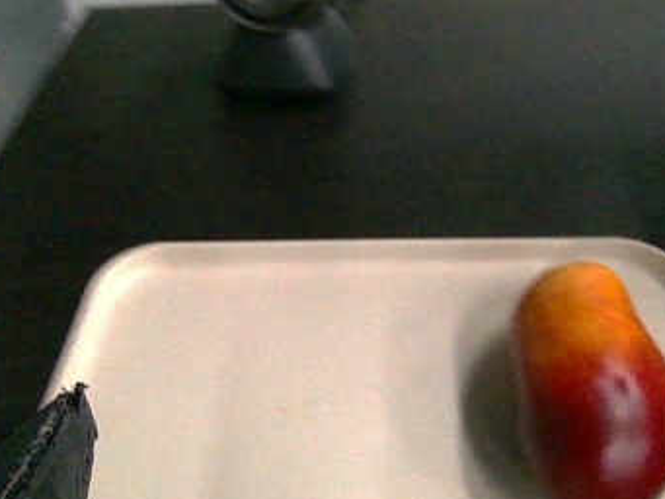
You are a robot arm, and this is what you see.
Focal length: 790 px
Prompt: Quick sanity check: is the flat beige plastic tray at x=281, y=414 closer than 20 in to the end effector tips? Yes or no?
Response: Yes.

